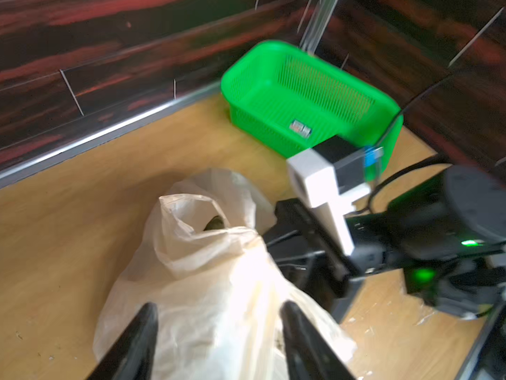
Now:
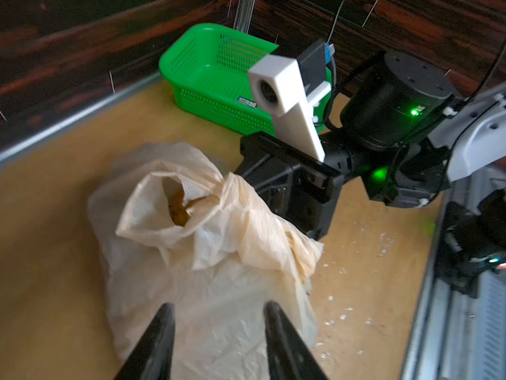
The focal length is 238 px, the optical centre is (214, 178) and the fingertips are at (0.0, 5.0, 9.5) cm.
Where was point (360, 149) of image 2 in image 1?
[400, 249]
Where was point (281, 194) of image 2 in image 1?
[300, 272]
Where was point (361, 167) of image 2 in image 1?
[399, 263]
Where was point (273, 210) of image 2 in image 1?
[291, 281]
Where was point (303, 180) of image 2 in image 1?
[325, 266]
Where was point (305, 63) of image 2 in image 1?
[341, 170]
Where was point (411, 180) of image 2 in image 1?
[459, 290]
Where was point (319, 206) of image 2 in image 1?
[334, 299]
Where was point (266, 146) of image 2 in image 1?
[296, 219]
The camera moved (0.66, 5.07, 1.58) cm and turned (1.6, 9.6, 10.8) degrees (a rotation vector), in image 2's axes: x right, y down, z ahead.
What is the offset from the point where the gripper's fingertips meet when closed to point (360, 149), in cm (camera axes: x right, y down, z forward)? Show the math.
Match in image 1: (400, 249)
Lens distortion: small, but non-square pixels can throw off triangulation
Depth ≈ 23.3 cm
Right of the camera ≈ 14.2 cm
Down from the camera ≈ -2.7 cm
Offset = (right, down, depth) - fingertips = (14.2, -2.7, 23.3) - (0.0, 5.0, 9.5) = (14.2, -7.7, 13.8) cm
Between the fingers? no
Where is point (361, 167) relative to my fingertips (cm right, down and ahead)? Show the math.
Match in image 1: (399, 263)
Lens distortion: small, but non-square pixels can throw off triangulation
Depth ≈ 23.8 cm
Right of the camera = (x - centre x) * depth / focal length = (361 - 214) * 23.8 / 238 = 14.7 cm
Down from the camera = (y - centre y) * depth / focal length = (167 - 178) * 23.8 / 238 = -1.1 cm
Offset = (right, down, depth) - fingertips = (14.7, -1.1, 23.8) - (0.0, 5.0, 9.5) = (14.7, -6.1, 14.3) cm
Between the fingers? no
